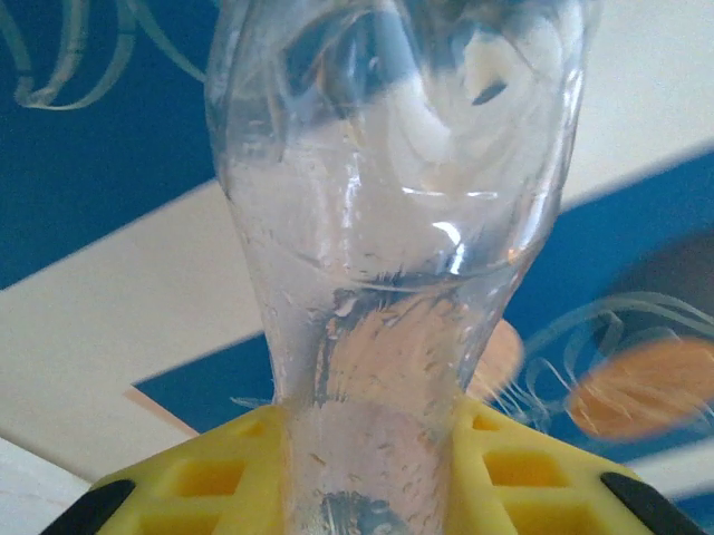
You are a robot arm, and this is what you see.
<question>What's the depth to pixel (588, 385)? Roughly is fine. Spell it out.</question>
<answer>Forty-two centimetres.</answer>
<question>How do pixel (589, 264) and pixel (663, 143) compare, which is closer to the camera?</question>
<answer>Pixel (663, 143).</answer>
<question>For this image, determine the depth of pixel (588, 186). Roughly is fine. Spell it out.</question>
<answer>Twenty-eight centimetres.</answer>
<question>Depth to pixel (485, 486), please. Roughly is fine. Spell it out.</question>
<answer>Six centimetres.</answer>
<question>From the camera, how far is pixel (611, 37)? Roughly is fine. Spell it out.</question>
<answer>Twenty-three centimetres.</answer>
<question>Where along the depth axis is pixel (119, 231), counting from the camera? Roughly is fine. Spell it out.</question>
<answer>Twenty-eight centimetres.</answer>
